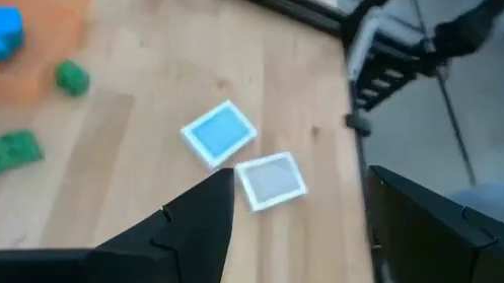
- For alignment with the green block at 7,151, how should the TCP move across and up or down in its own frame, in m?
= left by 0.269 and down by 0.084
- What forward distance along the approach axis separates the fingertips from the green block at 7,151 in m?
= 0.195
